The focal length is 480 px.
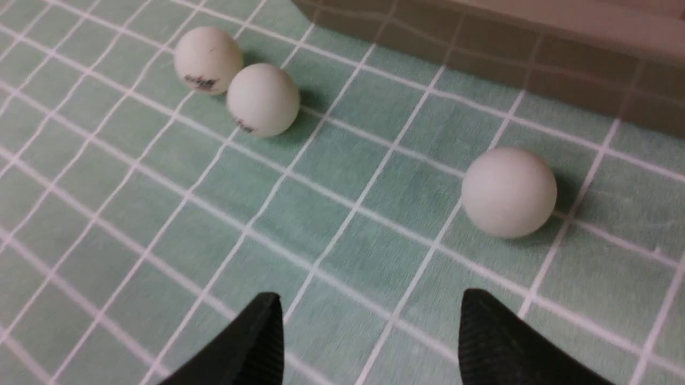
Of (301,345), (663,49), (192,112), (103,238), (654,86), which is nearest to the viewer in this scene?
(663,49)

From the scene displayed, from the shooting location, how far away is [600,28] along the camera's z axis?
0.186 meters

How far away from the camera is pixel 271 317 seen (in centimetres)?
10.6

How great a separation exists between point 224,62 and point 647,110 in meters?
0.249

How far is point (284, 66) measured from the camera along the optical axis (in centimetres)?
34.8

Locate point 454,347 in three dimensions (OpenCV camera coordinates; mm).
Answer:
(49, 70, 235)

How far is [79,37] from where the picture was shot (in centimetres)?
42.7

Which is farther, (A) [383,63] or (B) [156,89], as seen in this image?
(B) [156,89]

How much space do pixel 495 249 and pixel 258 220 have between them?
0.458ft

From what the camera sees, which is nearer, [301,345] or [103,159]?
[301,345]

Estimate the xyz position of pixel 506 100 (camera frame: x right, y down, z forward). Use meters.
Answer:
(0.091, -0.060, 0.290)

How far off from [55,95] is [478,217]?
35.8 cm

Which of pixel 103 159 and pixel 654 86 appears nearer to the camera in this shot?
pixel 654 86

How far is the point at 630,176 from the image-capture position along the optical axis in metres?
0.250

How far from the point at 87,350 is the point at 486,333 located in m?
0.270

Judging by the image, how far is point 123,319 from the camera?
28.9 cm

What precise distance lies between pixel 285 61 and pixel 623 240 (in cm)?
24.4

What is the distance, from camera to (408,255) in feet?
0.857

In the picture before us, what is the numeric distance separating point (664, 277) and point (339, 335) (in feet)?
0.516

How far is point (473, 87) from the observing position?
0.299 meters

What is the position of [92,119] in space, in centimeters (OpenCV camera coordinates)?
(-20.0, -6.3, 37.4)

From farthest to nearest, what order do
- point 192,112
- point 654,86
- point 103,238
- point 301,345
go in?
point 192,112, point 103,238, point 301,345, point 654,86

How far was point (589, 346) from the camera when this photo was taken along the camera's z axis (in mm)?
220
